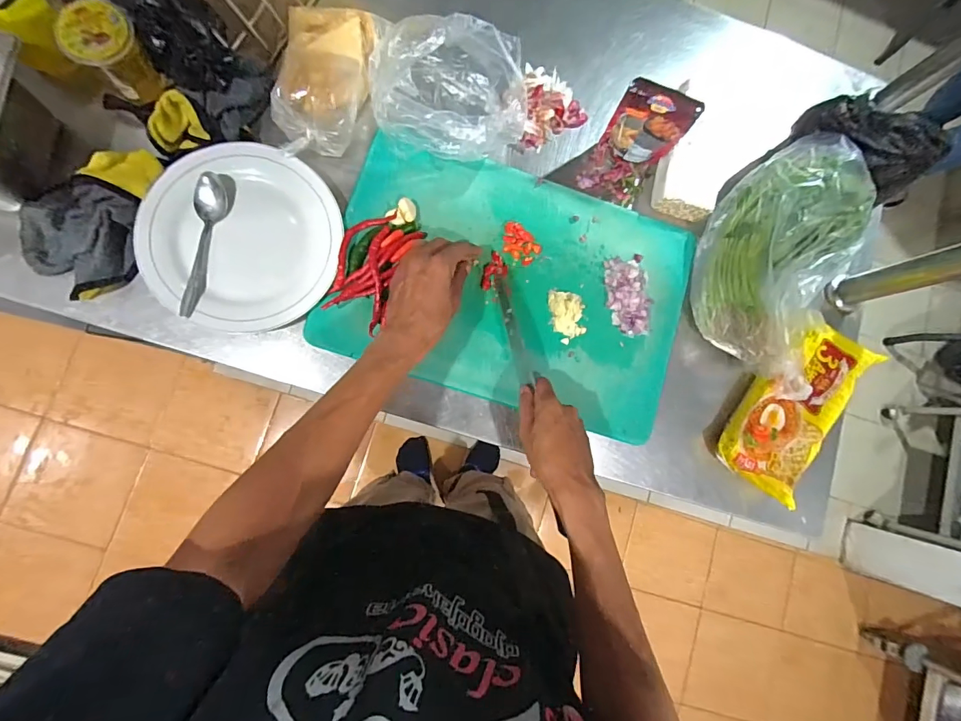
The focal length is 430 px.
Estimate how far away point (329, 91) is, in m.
0.47
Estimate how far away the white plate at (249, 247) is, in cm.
51.4
